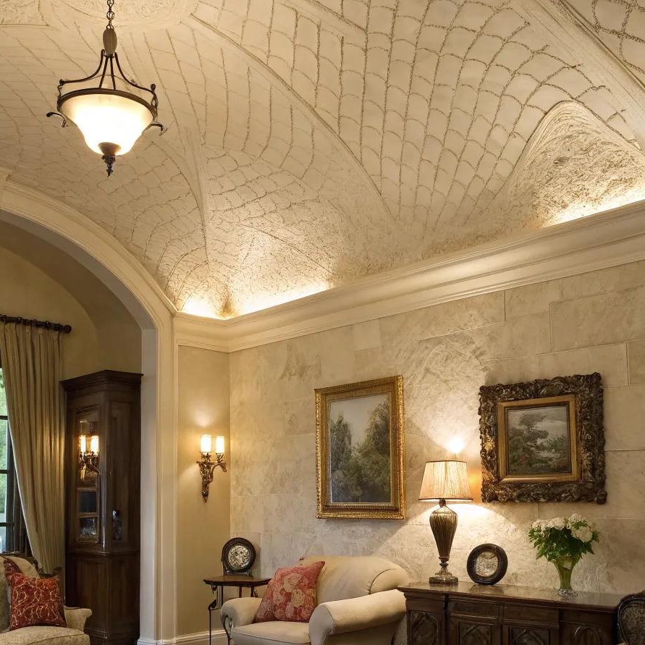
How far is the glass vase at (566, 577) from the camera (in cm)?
490.6
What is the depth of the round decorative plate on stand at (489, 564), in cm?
550.4
